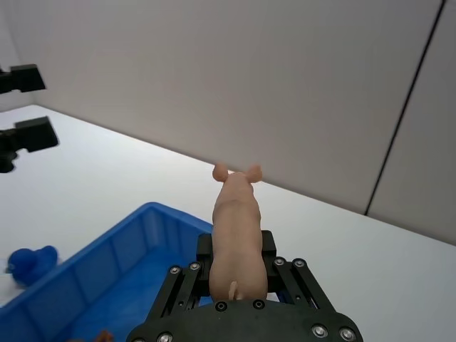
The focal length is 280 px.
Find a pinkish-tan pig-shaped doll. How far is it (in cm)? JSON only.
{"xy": [238, 277], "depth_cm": 12.9}
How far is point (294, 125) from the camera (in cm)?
46.0
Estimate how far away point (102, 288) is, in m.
0.314
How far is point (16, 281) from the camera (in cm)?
32.7
